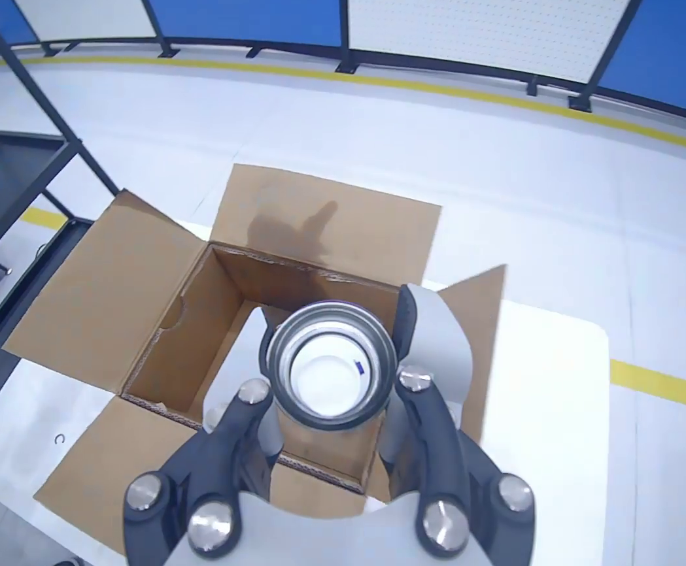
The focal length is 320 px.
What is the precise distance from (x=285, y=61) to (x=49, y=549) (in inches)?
111.96

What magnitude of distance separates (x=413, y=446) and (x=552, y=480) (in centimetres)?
49.5

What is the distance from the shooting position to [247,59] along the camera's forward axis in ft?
7.608

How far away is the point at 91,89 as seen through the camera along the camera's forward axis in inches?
88.04

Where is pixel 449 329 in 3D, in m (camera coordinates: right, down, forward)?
(0.034, 0.016, 0.099)

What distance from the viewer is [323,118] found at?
1913 mm

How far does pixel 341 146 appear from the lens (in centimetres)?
177.7

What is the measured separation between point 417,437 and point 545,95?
8.580 feet

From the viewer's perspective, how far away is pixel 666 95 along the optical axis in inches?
67.72

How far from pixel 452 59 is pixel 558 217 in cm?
129.2

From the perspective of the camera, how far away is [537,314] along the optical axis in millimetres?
531

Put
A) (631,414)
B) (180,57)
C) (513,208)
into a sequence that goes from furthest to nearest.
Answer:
(180,57) > (513,208) > (631,414)

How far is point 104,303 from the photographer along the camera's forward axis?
1.181 ft

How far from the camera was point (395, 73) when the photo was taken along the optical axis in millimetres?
2137

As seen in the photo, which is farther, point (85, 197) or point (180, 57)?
point (180, 57)

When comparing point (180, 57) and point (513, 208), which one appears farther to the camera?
point (180, 57)

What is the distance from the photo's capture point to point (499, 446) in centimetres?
43.7

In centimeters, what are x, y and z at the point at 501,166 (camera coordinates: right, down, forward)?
(83.8, -60.5, 165.5)

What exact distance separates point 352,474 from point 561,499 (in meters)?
0.289

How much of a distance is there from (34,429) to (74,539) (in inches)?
7.79

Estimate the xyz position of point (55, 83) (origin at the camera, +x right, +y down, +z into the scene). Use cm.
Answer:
(-222.9, -154.2, 233.6)

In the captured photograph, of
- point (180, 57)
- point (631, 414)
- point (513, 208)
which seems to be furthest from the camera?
point (180, 57)

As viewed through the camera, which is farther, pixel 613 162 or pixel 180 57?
pixel 180 57
